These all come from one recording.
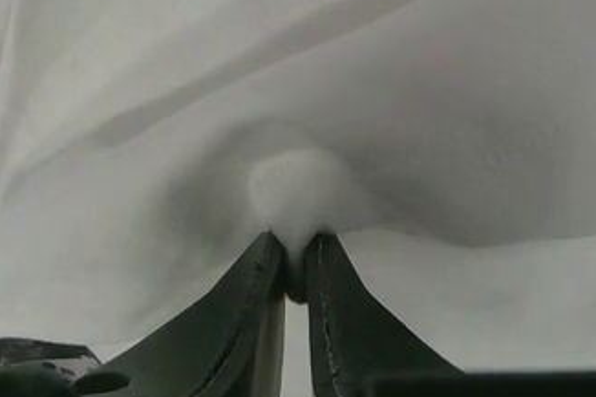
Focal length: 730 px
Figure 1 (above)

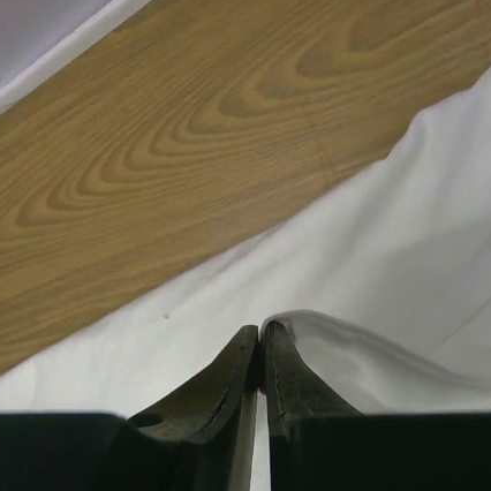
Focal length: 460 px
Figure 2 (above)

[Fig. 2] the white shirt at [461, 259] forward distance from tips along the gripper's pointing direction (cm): 3
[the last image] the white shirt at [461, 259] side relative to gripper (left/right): right
